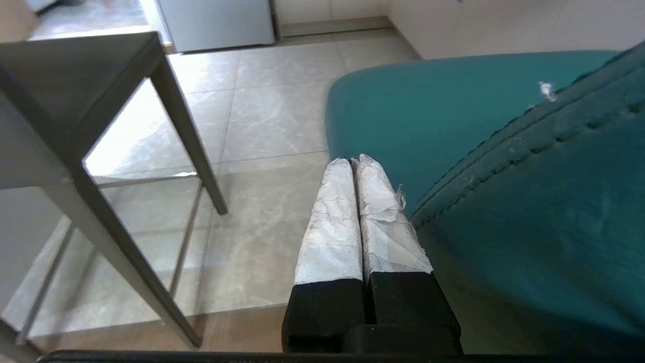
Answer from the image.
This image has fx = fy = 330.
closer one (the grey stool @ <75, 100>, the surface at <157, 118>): grey stool @ <75, 100>
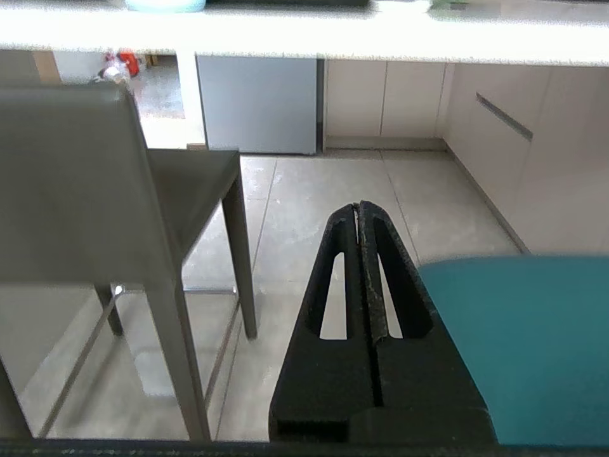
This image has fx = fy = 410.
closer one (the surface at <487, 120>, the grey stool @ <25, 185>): grey stool @ <25, 185>
